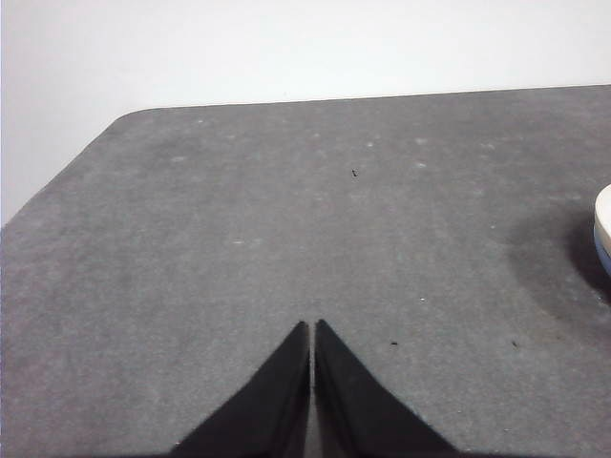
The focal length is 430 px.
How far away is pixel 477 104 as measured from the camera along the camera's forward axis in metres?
0.647

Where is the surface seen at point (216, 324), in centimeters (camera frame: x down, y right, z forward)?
(6.4, -6.5, 29.2)

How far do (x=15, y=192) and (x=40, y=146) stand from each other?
0.104 m

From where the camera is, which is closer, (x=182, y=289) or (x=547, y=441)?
(x=547, y=441)

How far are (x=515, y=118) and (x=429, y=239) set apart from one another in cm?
32.7

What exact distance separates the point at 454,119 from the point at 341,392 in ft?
1.894

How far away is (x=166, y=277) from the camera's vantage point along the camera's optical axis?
1.108 ft

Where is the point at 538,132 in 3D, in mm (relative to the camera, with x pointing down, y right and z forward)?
(-122, 284, 547)

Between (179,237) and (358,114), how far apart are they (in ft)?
1.186

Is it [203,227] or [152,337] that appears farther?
[203,227]

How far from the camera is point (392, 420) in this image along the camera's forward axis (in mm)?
74

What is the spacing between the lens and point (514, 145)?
20.32 inches

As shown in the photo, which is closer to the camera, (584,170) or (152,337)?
(152,337)

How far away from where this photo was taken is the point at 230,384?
25.2 centimetres

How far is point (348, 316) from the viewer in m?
0.293

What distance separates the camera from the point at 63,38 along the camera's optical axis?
0.645m

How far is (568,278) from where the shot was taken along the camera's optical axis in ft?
1.034
